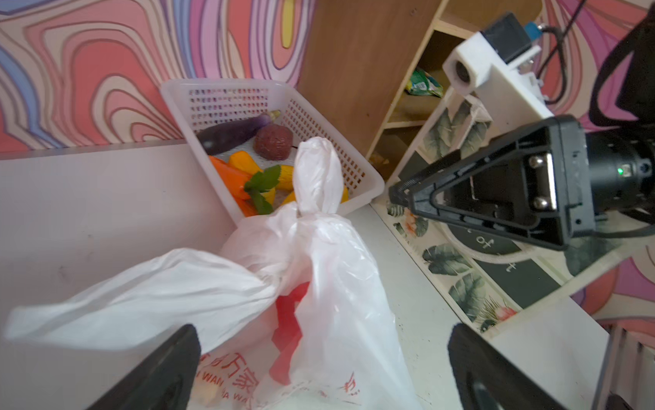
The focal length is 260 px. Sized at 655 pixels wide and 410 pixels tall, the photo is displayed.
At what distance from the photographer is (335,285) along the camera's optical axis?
6.64 inches

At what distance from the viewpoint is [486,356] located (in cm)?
7.8

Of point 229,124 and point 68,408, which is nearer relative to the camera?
point 68,408

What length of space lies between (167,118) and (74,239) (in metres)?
0.259

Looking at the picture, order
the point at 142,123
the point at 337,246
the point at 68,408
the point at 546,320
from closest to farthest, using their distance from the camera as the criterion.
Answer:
the point at 337,246, the point at 68,408, the point at 142,123, the point at 546,320

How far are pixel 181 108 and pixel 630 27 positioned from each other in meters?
0.838

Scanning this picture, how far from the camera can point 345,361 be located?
0.598ft

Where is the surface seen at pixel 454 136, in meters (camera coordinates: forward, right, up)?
(0.411, 0.201, 0.103)

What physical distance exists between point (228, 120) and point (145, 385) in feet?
1.758

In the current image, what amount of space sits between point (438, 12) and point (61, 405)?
568mm

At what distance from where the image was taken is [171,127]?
0.508m

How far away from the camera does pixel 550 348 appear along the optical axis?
467mm

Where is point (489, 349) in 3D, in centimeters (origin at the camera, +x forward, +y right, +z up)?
(8.0, 4.9, -4.0)

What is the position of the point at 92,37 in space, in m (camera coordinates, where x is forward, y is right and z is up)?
(0.362, -0.344, 0.229)

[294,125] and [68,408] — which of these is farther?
[294,125]

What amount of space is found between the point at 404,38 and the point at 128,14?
0.411 m

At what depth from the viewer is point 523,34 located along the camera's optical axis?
17.8cm

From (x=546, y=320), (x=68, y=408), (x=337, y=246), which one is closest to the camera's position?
(x=337, y=246)

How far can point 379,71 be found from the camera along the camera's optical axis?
419 millimetres

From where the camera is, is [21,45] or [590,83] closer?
[21,45]

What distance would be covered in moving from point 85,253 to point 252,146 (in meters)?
0.314

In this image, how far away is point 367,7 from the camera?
41.1cm

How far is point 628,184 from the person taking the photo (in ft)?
0.561
